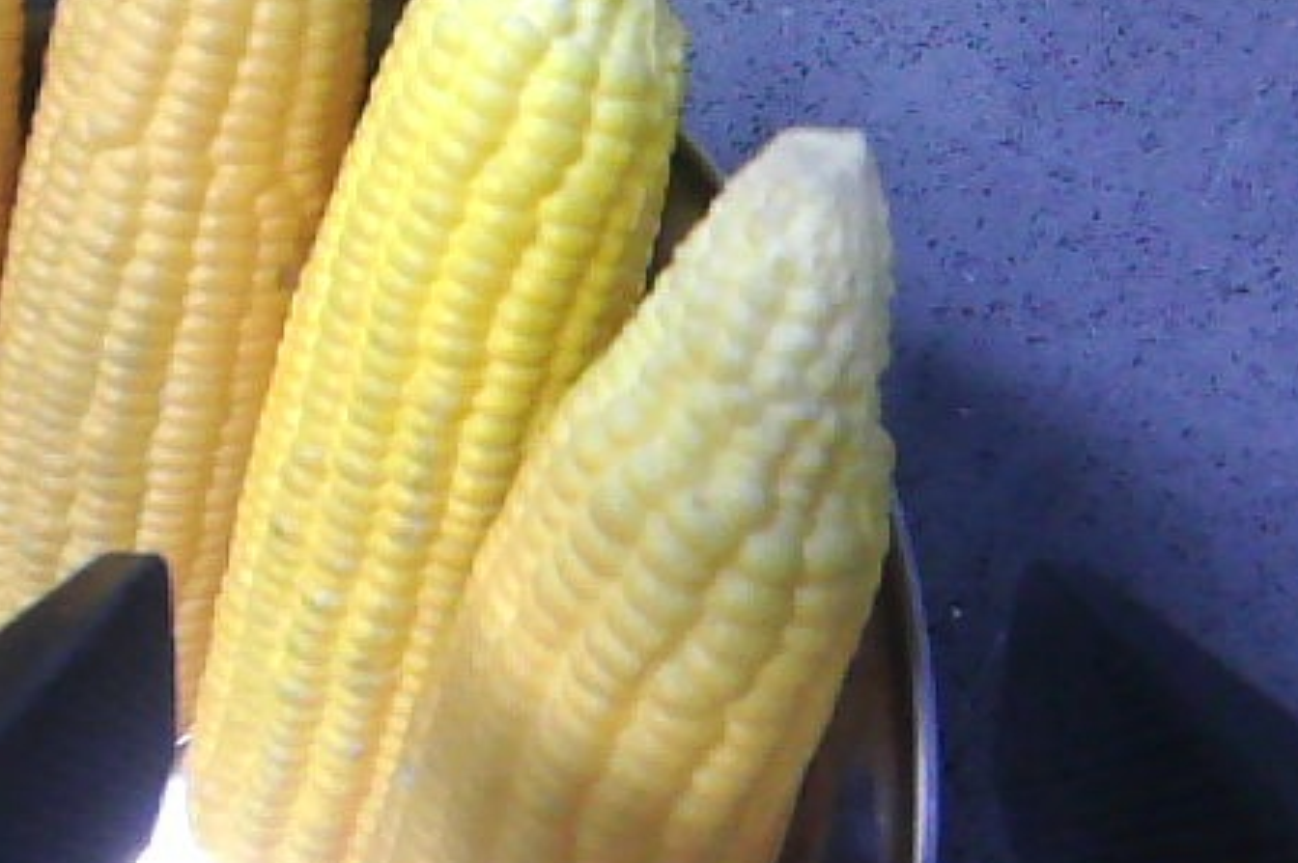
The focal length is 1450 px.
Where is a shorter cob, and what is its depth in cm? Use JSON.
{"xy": [635, 682], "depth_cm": 15.8}
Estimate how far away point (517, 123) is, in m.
0.182
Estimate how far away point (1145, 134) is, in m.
0.362
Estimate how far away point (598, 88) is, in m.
0.178
